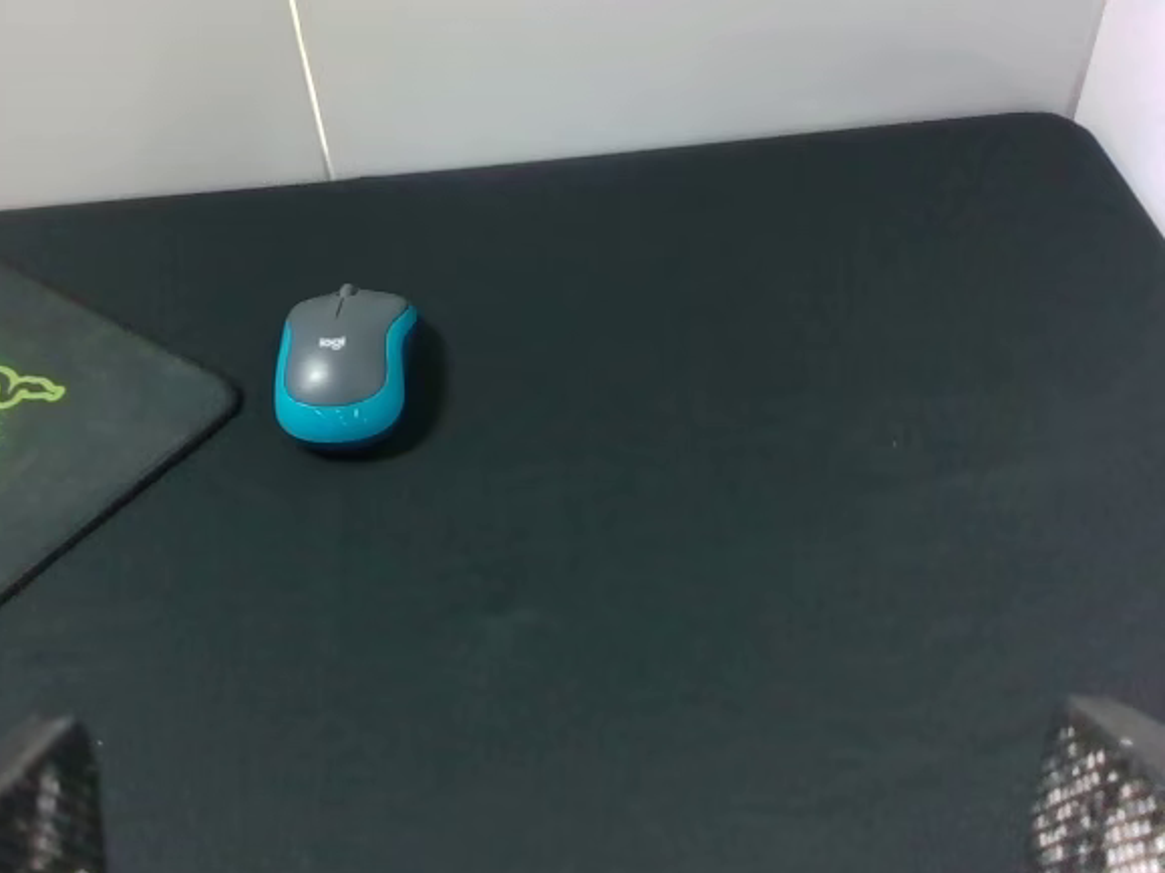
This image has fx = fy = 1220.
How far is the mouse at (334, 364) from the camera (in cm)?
52.4
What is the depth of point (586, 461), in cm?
49.5
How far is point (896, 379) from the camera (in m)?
0.51
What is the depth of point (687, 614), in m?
0.44
